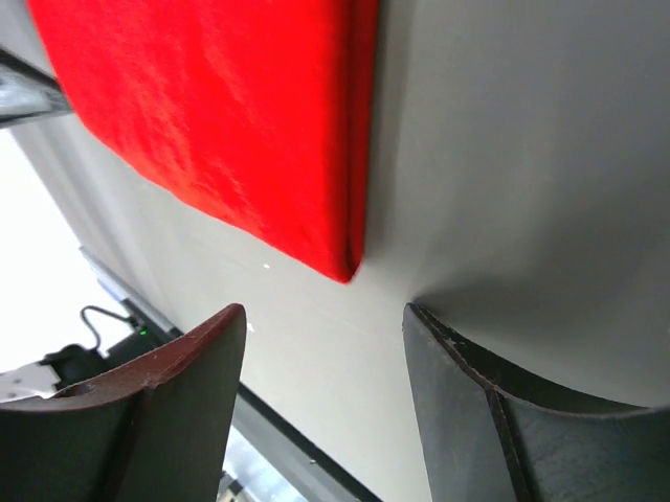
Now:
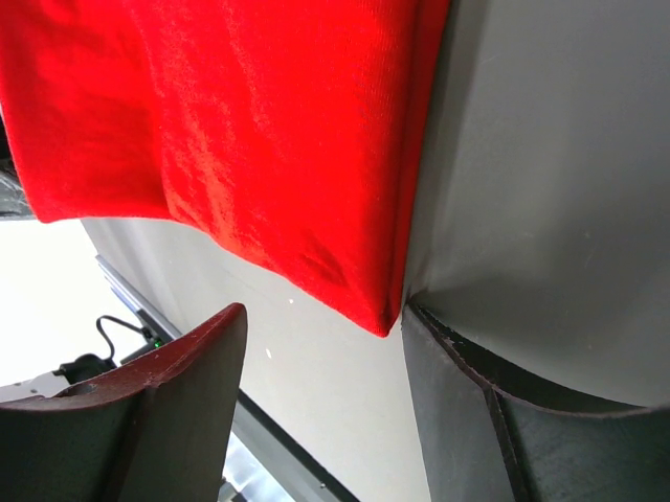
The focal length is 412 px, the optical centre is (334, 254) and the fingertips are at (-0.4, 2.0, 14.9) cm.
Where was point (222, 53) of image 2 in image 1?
out of view
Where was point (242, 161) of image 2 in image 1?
[196, 103]
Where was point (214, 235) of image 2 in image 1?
[173, 189]
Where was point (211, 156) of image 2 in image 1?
[167, 99]
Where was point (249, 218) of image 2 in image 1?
[205, 165]
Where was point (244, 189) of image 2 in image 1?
[201, 136]
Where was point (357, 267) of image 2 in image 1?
[317, 212]
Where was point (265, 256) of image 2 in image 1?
[224, 207]
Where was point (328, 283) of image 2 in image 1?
[291, 234]
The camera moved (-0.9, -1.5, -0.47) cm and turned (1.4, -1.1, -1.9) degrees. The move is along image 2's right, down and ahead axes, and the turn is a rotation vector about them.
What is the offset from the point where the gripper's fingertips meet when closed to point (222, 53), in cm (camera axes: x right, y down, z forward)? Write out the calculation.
Same point in image 1: out of view, so can't triangulate
Depth ≈ 13.3 cm
Right of the camera = (x - centre x) × depth / focal length = (222 - 334) × 13.3 / 412 = -3.6 cm
Down from the camera = (y - centre y) × depth / focal length = (53 - 254) × 13.3 / 412 = -6.5 cm
Offset = (right, down, depth) - fingertips = (-3.6, -6.5, 13.3) - (-0.4, 2.0, 14.9) = (-3.2, -8.5, -1.6) cm
If I closed now, would that point be between the fingertips? no
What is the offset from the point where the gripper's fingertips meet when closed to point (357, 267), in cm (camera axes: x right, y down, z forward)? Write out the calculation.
Same point in image 1: (317, 212)
Lens distortion: small
Without the rotation = (317, 212) rotated by (-1.4, 1.1, 1.9) degrees = (326, 222)
Parallax in y = 222 - 267 = -45 px
Pixels from centre = 222 - 254 = -32 px
Depth = (focal length × move down - pixels from centre × move ahead) / parallax = (412 × (-1.5) - (-32) × (-0.47)) / (-45) = (-618 - 15.04) / (-45) = -633.04 / (-45) = 14.1 cm
Right of the camera = (x - centre x) × depth / focal length = (357 - 334) × 14.1 / 412 = 0.8 cm
Down from the camera = (y - centre y) × depth / focal length = (267 - 254) × 14.1 / 412 = 0.4 cm
Offset = (right, down, depth) - fingertips = (0.8, 0.4, 14.1) - (-0.4, 2.0, 14.9) = (1.2, -1.6, -0.8) cm
If I closed now, would that point be between the fingertips? maybe
